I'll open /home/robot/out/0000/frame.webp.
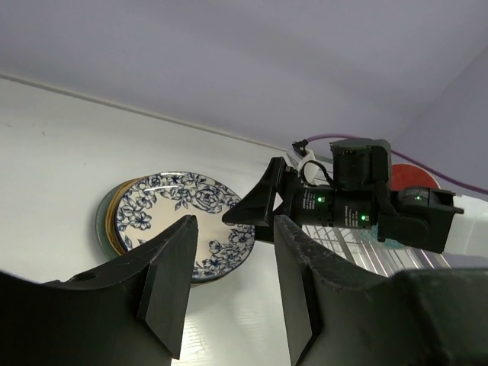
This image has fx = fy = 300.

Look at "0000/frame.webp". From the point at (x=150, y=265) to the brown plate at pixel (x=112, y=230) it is 37.2 centimetres.
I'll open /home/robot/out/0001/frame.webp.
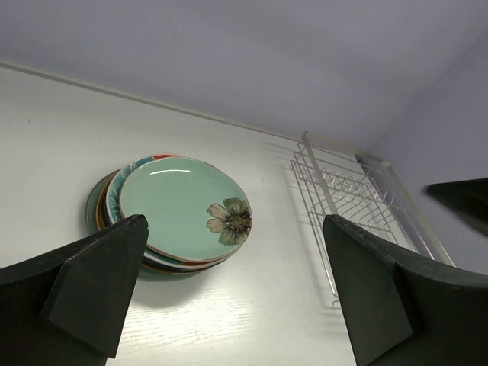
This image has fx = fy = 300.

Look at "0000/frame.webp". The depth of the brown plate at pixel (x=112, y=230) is 41.7 centimetres.
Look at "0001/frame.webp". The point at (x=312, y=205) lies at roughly 72.2 centimetres from the camera.
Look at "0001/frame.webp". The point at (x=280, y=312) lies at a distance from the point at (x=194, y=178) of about 26.4 centimetres.
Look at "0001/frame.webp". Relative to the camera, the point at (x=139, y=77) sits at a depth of 68.6 centimetres.
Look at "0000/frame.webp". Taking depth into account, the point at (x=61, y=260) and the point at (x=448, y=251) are 47.9 centimetres apart.
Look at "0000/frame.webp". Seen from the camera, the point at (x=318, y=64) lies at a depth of 75.1 centimetres.
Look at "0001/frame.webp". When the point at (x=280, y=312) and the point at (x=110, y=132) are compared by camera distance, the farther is the point at (x=110, y=132).
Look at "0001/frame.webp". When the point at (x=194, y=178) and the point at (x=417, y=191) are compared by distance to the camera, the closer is the point at (x=194, y=178).
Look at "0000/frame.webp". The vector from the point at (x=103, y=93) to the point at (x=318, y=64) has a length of 52.6 centimetres.
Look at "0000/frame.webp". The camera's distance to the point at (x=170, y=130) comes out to 70.1 centimetres.
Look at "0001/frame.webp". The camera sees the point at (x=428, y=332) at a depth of 6.7 centimetres.
